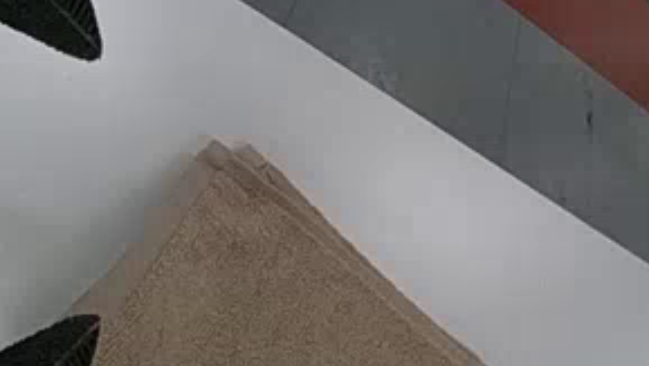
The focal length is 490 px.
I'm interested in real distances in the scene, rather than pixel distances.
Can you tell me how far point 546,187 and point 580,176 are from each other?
8.11 inches

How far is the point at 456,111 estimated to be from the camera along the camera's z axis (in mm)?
1639

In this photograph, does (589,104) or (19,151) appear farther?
(589,104)

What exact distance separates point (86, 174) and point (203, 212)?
0.207 feet

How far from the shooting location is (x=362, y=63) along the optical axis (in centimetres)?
151.2

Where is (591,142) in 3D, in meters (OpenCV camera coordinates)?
(1.032, -0.156, 1.937)

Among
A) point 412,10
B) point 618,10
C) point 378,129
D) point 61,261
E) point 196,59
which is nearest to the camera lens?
point 61,261

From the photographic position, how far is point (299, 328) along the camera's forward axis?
0.268 metres

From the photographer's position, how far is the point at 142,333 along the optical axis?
0.754ft

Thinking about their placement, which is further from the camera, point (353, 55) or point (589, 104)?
point (589, 104)

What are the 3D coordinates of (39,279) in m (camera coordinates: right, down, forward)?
(-0.133, 0.045, 0.218)

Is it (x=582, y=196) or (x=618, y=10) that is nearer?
(x=582, y=196)

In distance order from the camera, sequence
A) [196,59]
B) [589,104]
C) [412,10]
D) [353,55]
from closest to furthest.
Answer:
[196,59] → [353,55] → [412,10] → [589,104]

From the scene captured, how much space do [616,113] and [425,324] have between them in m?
2.161

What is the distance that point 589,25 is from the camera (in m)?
2.235

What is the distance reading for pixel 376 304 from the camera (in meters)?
0.297

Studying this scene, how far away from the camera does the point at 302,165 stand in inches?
12.03

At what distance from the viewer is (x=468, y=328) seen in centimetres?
32.3

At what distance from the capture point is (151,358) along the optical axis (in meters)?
0.228

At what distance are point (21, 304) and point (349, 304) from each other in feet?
0.560

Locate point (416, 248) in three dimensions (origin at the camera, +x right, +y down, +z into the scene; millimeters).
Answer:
(60, 43, 326)

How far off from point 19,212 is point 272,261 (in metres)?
0.131

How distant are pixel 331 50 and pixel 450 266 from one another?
1.229 m
